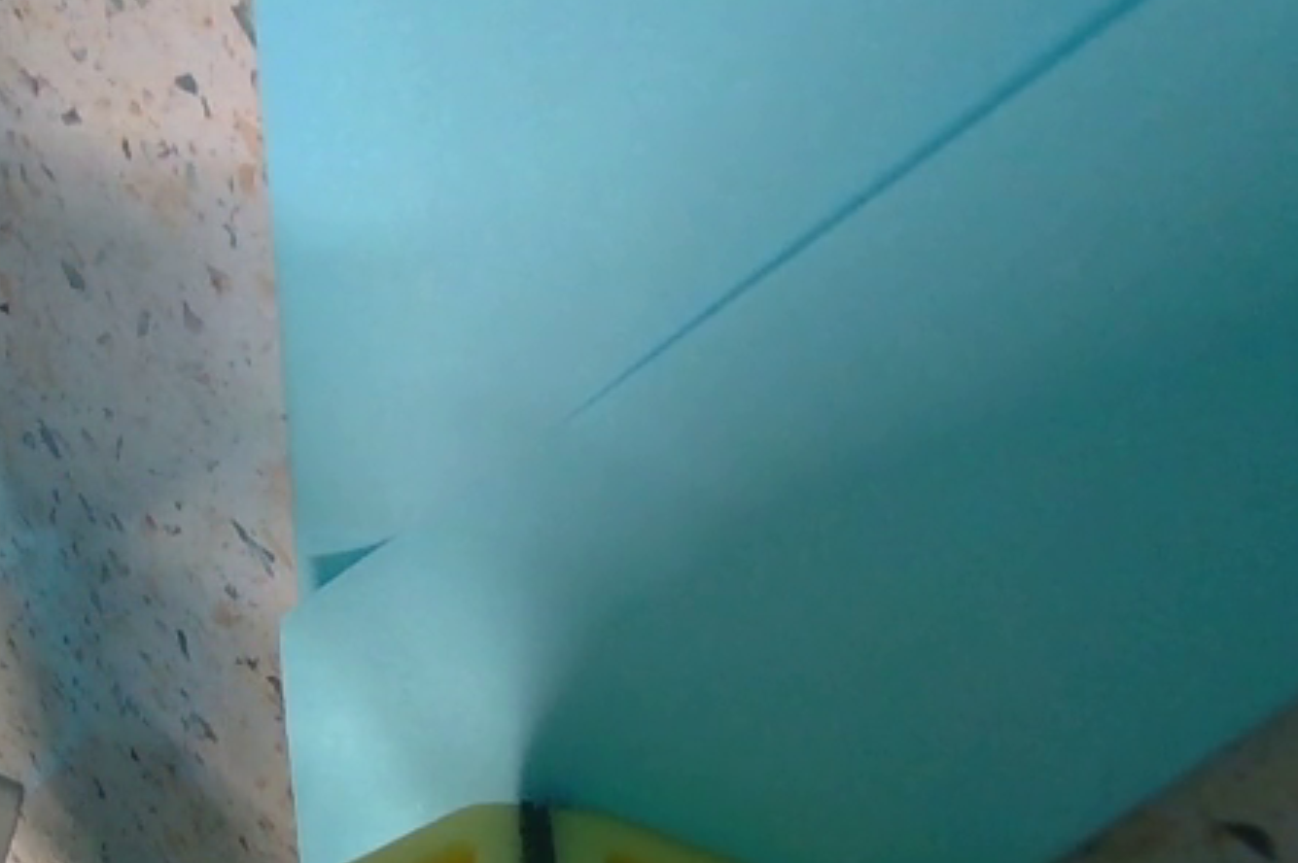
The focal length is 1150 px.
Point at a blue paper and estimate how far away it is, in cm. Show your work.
Pixel: (1071, 459)
Edges: (821, 239), (1197, 762)
Apparent size = √((1197 − 821)² + (762 − 239)²) = 644 px
Real size ≈ 3.2 cm
Distance from the camera = focal length × real size / apparent size = 1150 × 3.2 / 644 = 5.7 cm
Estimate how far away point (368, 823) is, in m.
0.110
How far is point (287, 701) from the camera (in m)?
0.116
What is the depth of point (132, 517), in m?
0.127
